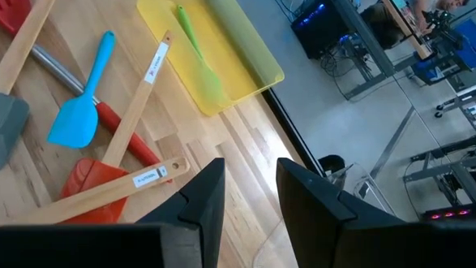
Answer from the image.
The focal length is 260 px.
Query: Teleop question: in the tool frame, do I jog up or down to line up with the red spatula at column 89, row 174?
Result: Go down.
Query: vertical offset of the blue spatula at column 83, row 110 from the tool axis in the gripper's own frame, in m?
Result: Move 0.033 m down.
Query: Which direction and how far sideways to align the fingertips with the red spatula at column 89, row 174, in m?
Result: Should be 0.159 m to the left.
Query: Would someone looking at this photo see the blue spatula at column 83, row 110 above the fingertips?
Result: Yes.
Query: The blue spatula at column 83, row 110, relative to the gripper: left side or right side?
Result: Left, judging by the image.
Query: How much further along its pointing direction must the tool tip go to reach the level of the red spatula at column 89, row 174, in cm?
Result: The red spatula at column 89, row 174 is 14.3 cm ahead.
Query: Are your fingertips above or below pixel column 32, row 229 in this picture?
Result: The fingertips appear above pixel column 32, row 229 in the picture.
